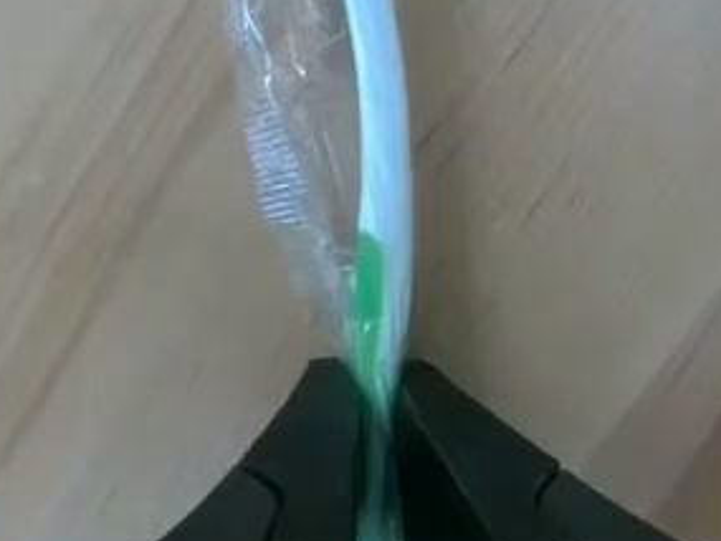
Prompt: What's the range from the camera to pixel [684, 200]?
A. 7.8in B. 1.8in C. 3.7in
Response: C

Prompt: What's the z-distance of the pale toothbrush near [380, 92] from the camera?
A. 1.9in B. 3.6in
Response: B

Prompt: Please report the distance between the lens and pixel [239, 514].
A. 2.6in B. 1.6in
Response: A

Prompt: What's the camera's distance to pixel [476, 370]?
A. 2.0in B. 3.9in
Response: B

